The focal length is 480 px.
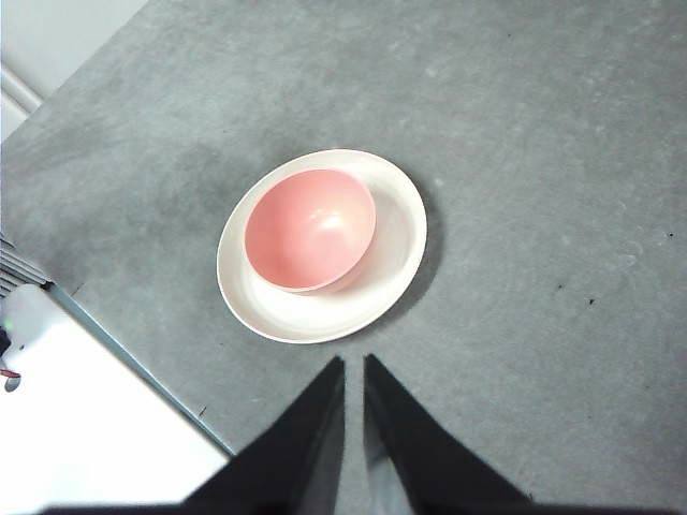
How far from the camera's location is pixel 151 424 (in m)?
0.43

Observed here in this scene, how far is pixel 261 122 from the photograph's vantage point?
573mm

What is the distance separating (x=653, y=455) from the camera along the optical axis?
0.32m

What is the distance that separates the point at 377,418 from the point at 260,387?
1.120 ft

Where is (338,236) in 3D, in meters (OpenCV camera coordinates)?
(-0.012, -0.018, 0.448)

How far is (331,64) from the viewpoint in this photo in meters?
0.59

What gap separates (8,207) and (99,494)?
41.4 centimetres

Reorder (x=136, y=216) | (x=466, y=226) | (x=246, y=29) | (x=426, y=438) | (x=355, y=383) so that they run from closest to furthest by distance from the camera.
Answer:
(x=426, y=438)
(x=355, y=383)
(x=466, y=226)
(x=136, y=216)
(x=246, y=29)

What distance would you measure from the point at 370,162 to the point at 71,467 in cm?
38.7

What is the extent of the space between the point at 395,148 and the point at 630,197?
0.715 feet

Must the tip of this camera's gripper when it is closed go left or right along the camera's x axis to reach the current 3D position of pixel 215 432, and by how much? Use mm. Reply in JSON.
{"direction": "left", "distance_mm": 116}

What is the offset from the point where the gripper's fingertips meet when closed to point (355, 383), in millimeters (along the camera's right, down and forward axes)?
(2, 74, 270)

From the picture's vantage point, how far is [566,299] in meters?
0.38

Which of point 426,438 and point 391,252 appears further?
point 391,252

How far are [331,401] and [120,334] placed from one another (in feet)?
1.48

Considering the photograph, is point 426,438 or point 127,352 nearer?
point 426,438

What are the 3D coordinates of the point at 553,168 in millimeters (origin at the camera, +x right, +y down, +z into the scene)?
(179, -78, 434)

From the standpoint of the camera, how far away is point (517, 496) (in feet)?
0.23

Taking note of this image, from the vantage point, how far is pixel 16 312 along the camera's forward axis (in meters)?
0.53

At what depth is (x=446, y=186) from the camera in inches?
18.00

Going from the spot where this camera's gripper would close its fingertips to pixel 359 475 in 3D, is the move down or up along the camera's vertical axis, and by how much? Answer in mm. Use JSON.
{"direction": "down", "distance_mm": 133}

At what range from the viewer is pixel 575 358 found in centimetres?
35.7

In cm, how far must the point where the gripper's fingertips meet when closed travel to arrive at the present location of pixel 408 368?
27.3

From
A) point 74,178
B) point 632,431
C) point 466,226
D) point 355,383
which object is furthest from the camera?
point 74,178

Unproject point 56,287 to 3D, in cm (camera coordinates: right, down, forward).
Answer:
(-32.9, 3.5, 54.2)

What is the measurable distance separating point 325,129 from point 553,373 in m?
0.34

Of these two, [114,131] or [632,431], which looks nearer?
[632,431]
